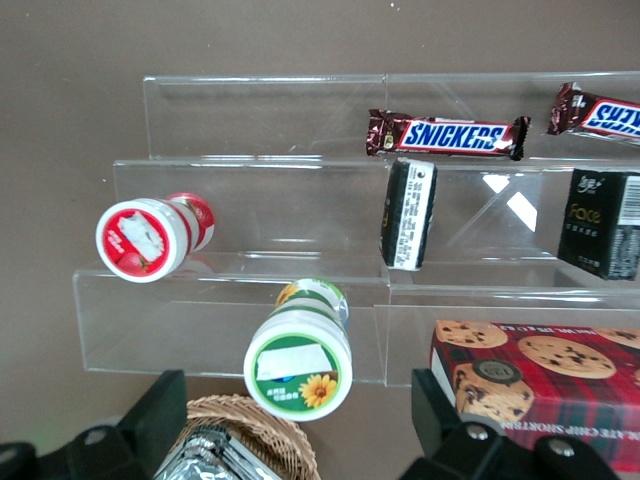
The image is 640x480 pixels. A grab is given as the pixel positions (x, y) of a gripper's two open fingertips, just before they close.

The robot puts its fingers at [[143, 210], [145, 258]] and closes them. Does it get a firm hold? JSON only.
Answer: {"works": false, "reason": "too_narrow"}

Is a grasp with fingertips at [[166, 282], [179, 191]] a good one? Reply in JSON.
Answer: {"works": true}

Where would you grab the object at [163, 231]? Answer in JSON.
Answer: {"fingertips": [[135, 184], [180, 285]]}

